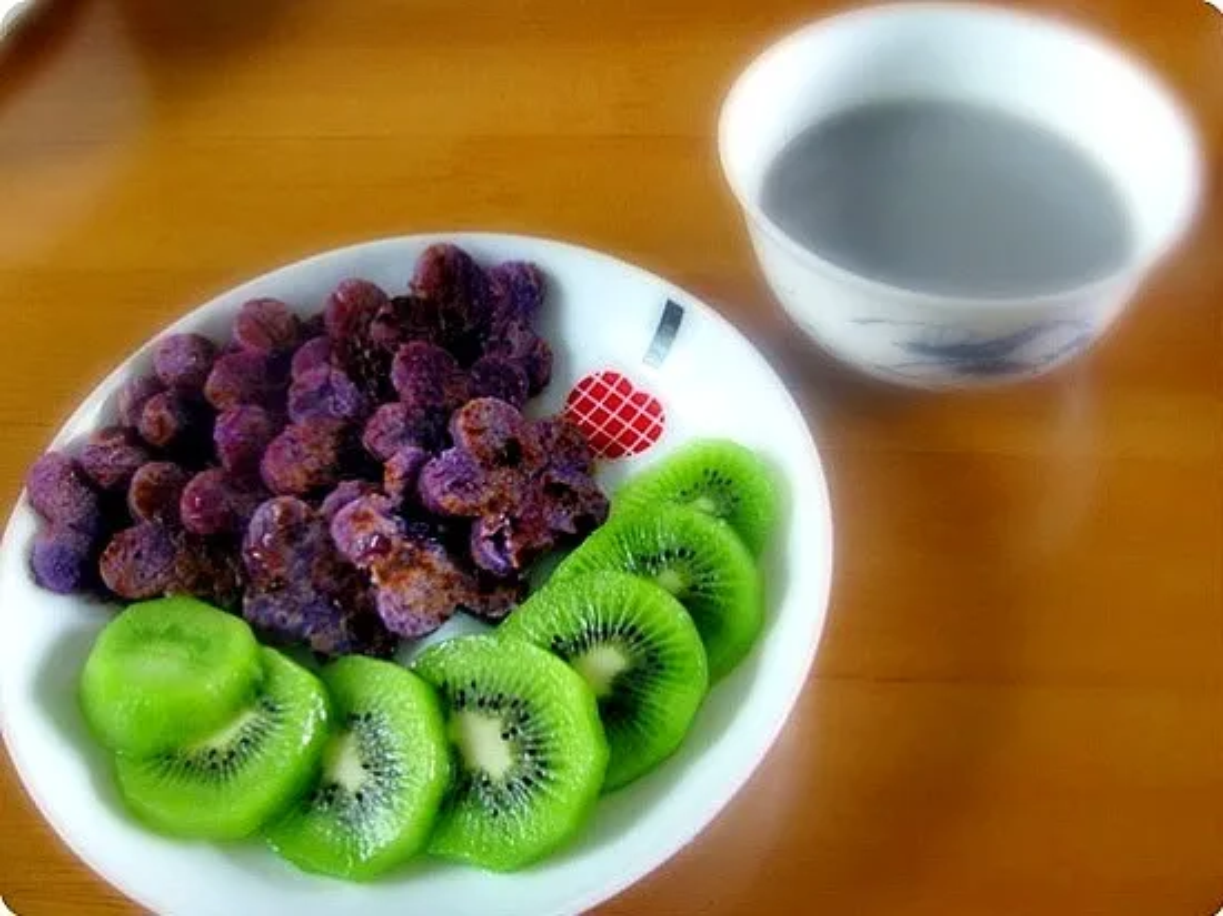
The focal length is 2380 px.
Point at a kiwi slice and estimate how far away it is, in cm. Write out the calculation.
Location: (514, 750)
Opposite edges: (503, 639), (525, 865)
Size in the image = √((525 - 503)² + (865 - 639)²) = 227 px
Actual size ≈ 5.1 cm
Depth = focal length × actual size / size in the image = 2380 × 5.1 / 227 = 53.5 cm
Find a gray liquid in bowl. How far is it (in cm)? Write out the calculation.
Location: (950, 198)
Opposite edges: (768, 172), (1128, 230)
Size in the image = √((1128 - 768)² + (230 - 172)²) = 365 px
Actual size ≈ 9.1 cm
Depth = focal length × actual size / size in the image = 2380 × 9.1 / 365 = 59.3 cm
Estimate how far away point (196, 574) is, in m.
0.573
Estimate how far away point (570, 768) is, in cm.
52.9
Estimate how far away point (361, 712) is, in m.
0.545
